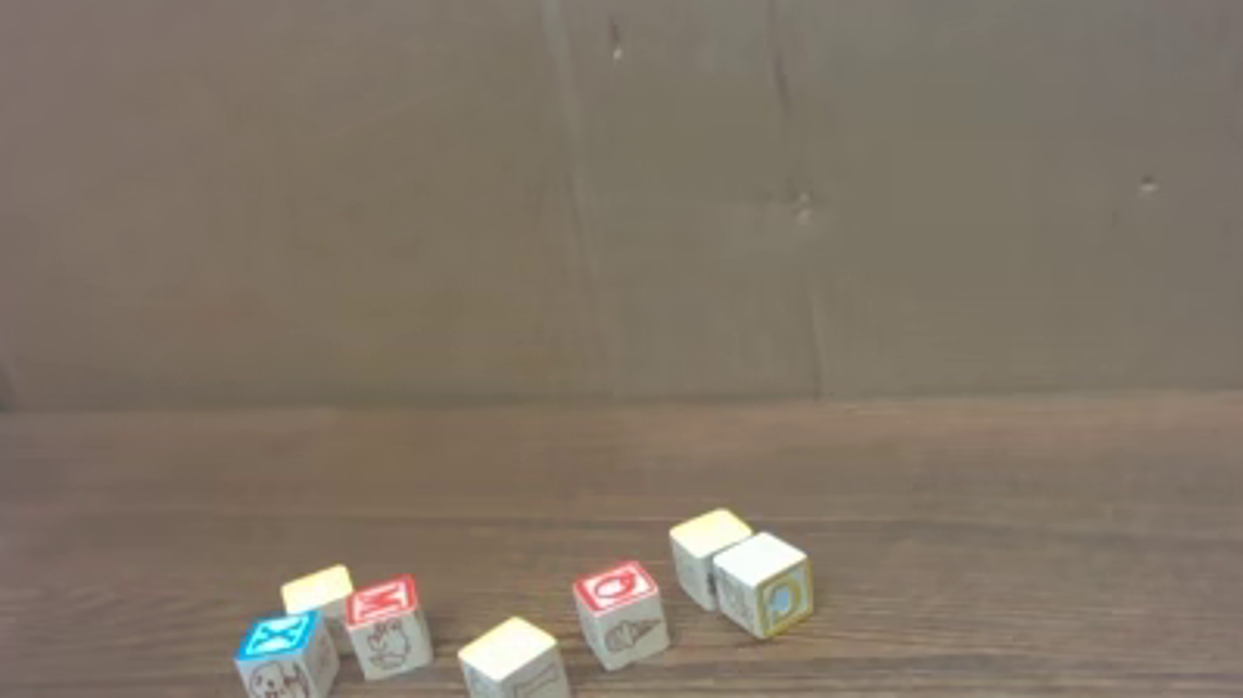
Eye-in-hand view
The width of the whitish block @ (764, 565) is 1.6 inches.
